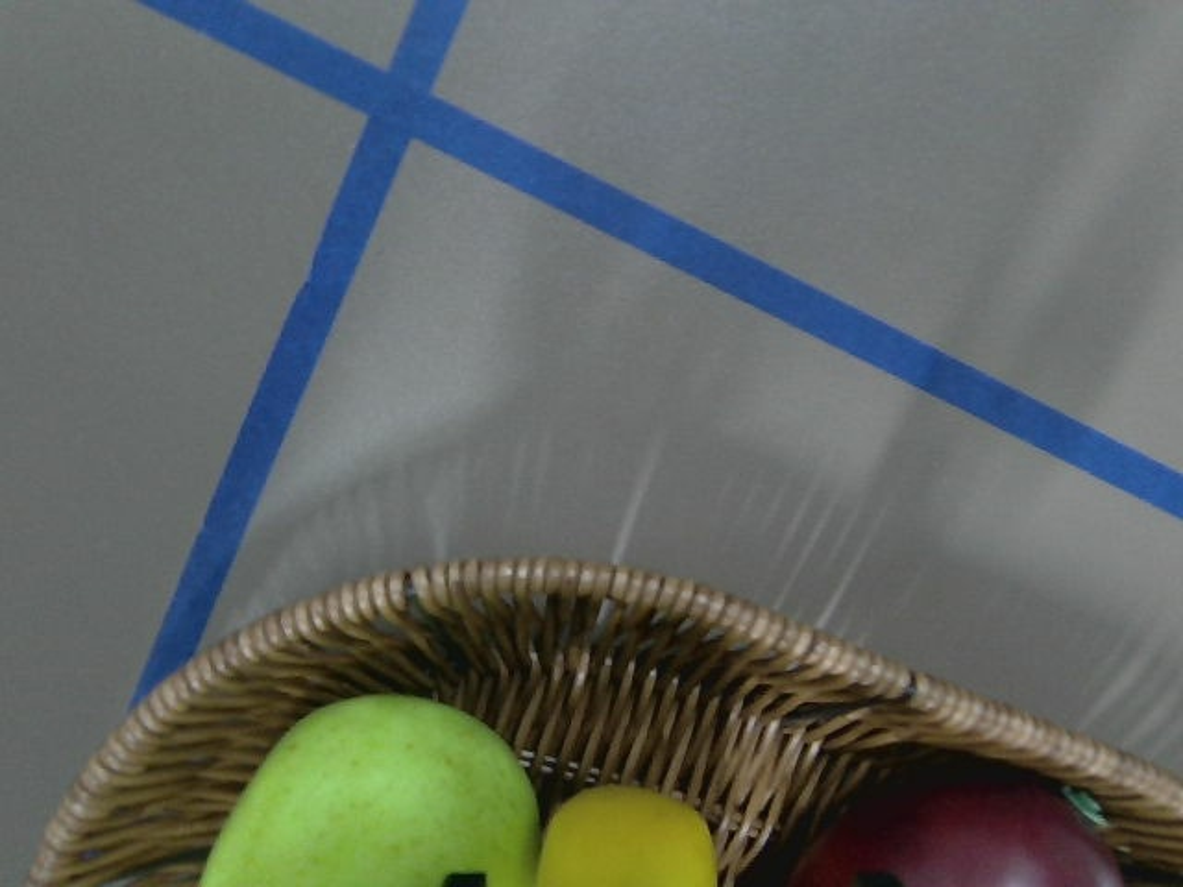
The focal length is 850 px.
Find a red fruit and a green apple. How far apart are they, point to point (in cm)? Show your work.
Red fruit: at (980, 830), depth ~ 17.8 cm
Green apple: at (383, 789), depth ~ 16.2 cm
Offset in the image plane ~ 12.2 cm
Depth offset = 17.8 - 16.2 = 1.6 cm
Straight-line distance = sqrt(offset in the image plane**2 + depth offset**2) = sqrt(12.2**2 + 1.6**2) = 12.3 cm
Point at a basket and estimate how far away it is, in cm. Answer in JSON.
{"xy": [614, 673], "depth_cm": 20.5}
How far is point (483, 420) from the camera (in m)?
0.20
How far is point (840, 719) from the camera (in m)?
0.20
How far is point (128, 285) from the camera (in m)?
0.19
